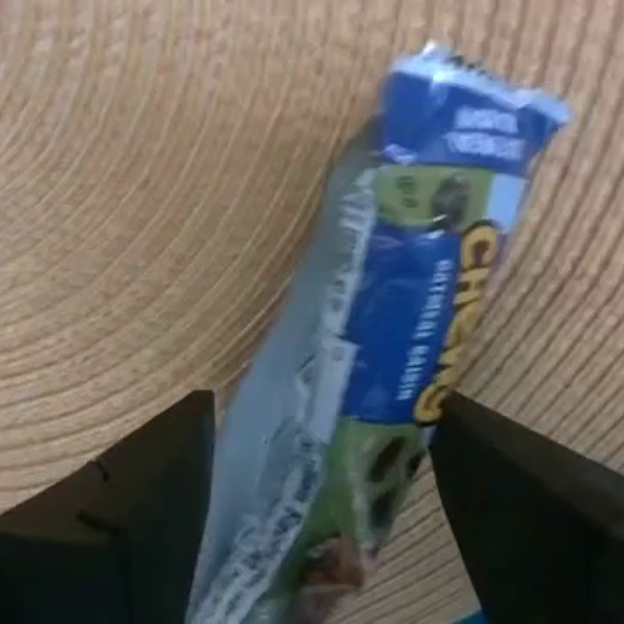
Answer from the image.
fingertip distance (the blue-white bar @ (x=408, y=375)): 3.3 cm
